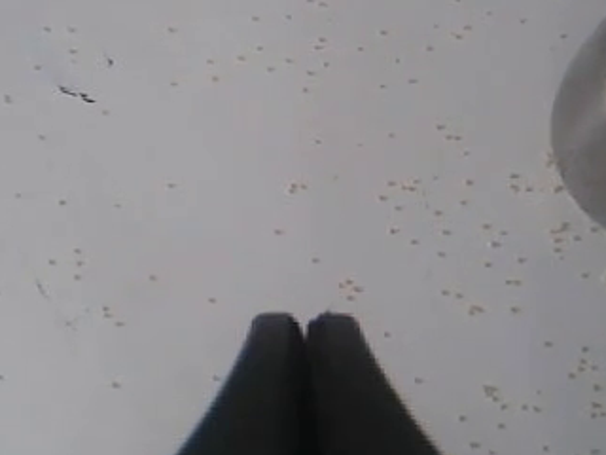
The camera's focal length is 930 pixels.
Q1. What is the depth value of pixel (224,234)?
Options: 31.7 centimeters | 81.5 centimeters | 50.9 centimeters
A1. 31.7 centimeters

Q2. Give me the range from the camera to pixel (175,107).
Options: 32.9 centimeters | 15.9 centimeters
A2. 32.9 centimeters

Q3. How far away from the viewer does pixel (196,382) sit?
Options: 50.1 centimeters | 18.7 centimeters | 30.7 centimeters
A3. 30.7 centimeters

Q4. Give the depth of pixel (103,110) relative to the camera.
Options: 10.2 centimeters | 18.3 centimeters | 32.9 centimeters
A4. 32.9 centimeters

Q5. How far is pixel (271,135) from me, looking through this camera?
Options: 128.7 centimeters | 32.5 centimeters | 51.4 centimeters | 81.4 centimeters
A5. 32.5 centimeters

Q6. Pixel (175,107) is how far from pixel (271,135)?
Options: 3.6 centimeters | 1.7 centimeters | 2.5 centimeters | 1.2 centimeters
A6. 3.6 centimeters

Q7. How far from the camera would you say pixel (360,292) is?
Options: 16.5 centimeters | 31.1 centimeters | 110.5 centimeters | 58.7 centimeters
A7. 31.1 centimeters

